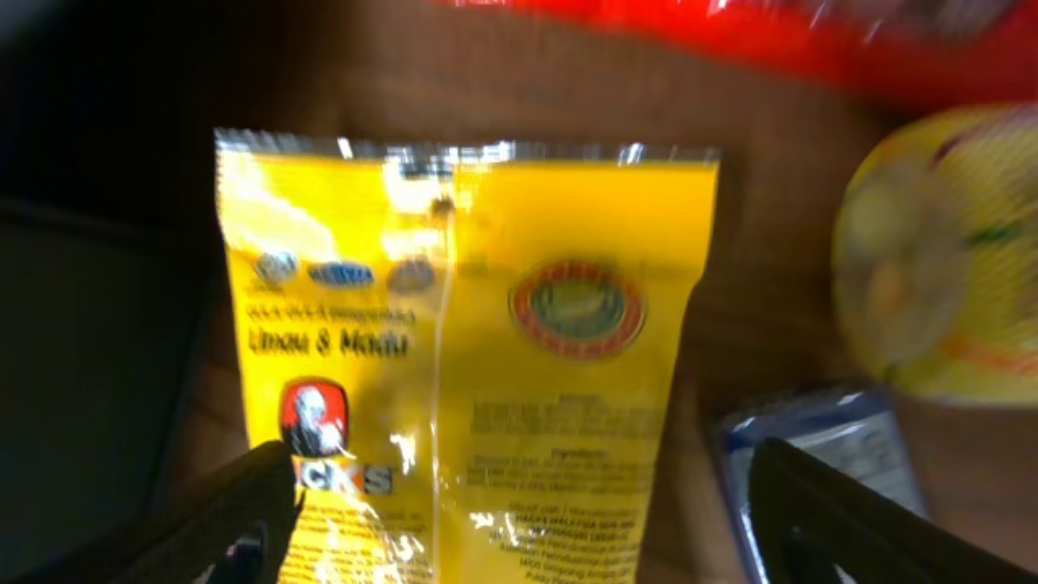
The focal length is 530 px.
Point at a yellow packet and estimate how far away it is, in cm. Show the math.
Location: (463, 276)
Endpoints: (241, 356), (672, 370)
Span in pixels = sqrt((672 - 241)^2 + (370 - 356)^2) = 431 px
Physical span ≈ 9.6 cm
Depth = focal length * physical span / span in pixels = 530 * 9.6 / 431 = 11.8 cm
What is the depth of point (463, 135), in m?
0.15
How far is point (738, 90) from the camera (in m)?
0.14
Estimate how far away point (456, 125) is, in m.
0.15
